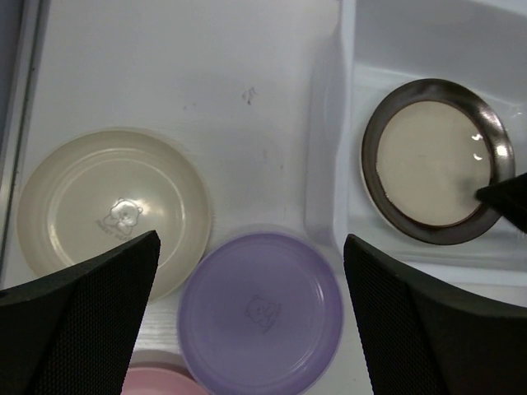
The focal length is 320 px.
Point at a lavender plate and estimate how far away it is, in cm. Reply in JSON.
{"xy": [259, 313], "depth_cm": 39.1}
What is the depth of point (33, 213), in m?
0.347
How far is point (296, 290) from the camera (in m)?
0.404
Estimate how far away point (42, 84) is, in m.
0.368
